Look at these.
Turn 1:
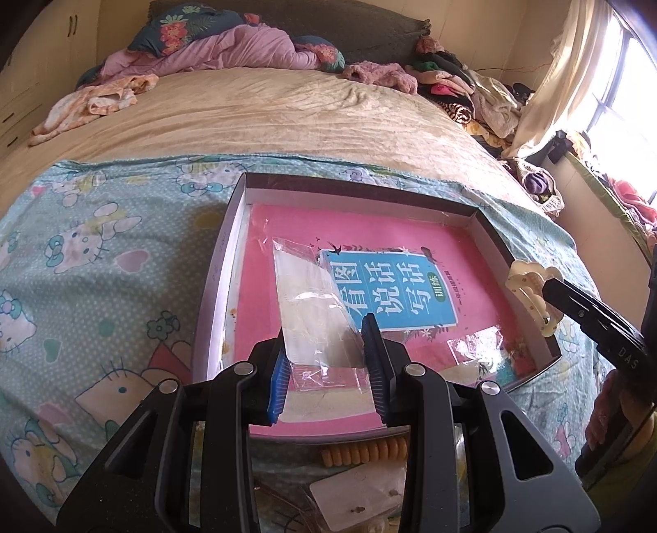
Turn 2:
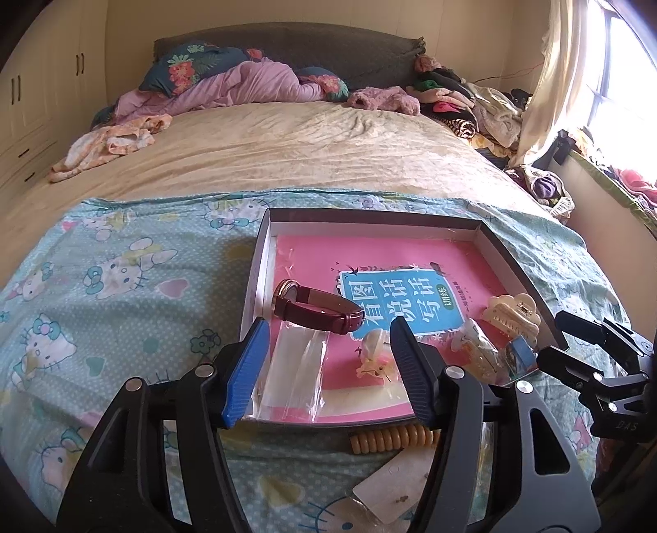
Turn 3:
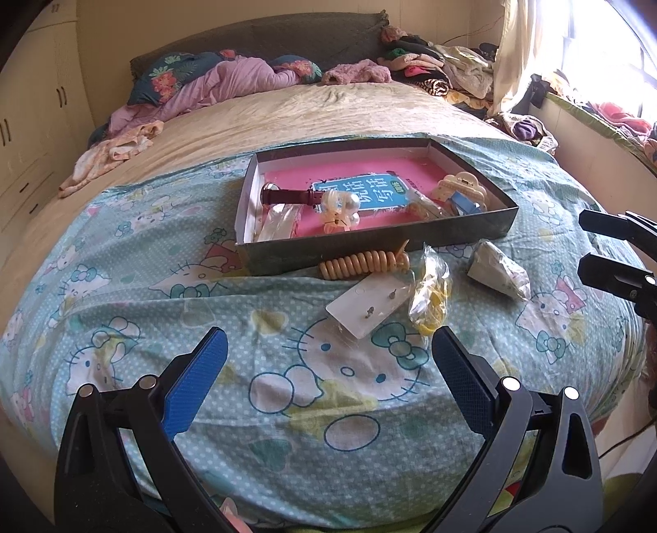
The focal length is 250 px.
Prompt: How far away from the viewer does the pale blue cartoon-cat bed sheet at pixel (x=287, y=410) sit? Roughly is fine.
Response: 15 centimeters.

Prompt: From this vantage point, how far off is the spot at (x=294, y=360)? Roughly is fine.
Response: 17 centimeters.

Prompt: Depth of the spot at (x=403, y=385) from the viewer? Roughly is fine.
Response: 16 centimeters.

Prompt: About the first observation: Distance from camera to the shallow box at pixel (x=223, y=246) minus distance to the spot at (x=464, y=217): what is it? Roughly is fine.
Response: -13 centimeters.

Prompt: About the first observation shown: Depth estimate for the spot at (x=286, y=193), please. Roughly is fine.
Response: 25 centimeters.

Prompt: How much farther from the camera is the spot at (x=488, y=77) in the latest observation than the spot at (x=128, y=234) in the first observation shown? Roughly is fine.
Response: 94 centimeters.

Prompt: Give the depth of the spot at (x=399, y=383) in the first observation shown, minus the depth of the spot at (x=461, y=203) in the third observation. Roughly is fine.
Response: -15 centimeters.

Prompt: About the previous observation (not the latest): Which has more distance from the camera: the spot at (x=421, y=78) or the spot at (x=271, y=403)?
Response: The spot at (x=421, y=78).

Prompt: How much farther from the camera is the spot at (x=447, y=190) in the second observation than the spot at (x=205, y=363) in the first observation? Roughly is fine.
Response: 36 centimeters.

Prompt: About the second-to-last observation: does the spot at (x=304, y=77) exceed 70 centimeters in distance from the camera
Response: Yes.

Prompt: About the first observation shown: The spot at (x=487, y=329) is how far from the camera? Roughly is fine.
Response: 21 centimeters.

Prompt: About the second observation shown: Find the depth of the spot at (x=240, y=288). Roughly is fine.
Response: 23 centimeters.

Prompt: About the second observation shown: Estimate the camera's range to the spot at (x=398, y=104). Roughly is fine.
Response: 116 centimeters.

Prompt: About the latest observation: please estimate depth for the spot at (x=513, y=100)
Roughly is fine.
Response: 111 centimeters.

